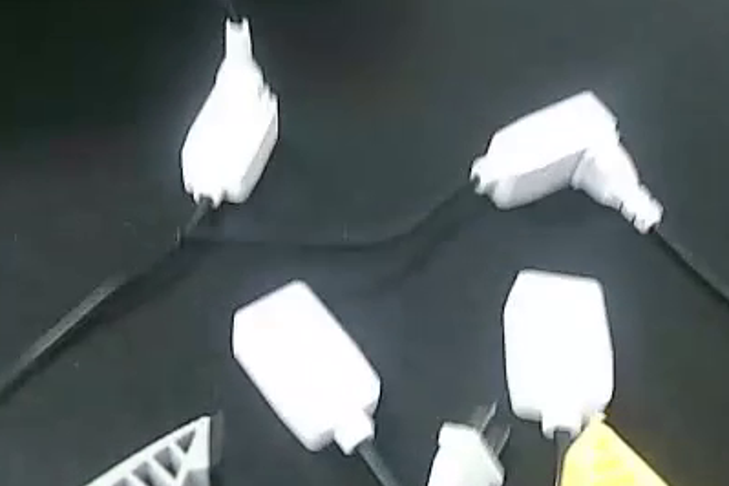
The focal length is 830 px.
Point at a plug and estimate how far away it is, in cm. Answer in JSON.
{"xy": [229, 145], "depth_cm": 33.0}
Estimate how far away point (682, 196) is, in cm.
33.6
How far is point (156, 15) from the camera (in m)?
0.41
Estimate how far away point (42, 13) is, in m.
0.41
